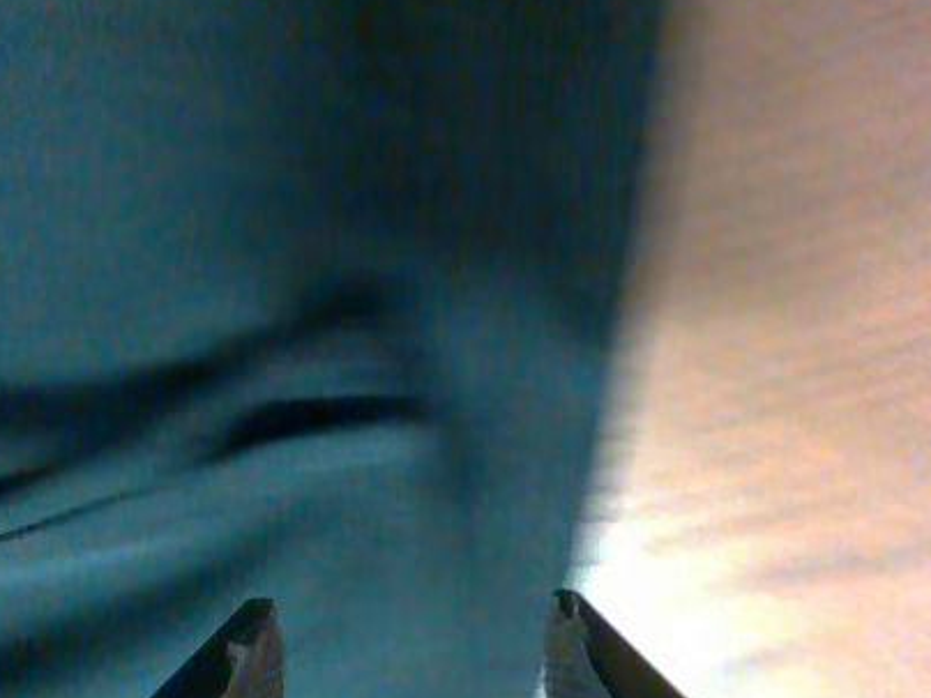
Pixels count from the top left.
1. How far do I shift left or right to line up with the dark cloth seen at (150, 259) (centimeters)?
left by 4.6 centimeters
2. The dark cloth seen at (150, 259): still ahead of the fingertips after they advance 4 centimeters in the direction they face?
yes
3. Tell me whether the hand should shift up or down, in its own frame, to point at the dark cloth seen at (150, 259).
up
